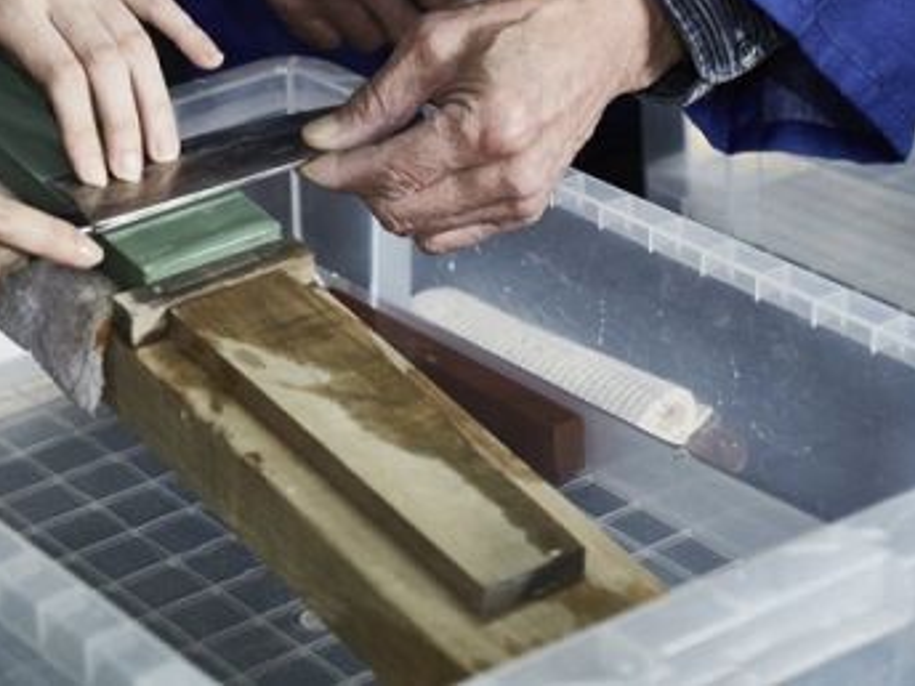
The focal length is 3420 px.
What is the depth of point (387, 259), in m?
1.550
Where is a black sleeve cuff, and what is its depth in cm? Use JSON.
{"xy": [695, 17], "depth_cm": 149.9}
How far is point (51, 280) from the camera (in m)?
1.352
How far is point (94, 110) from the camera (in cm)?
142.3
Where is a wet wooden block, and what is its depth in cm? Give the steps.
Location: (379, 440)
Opposite edges: (203, 296), (554, 588)
Apparent size = √((554 - 203)² + (588 - 296)²) = 457 px
Real size ≈ 16.6 cm
Depth = focal length × real size / apparent size = 3420 × 16.6 / 457 = 124.2 cm
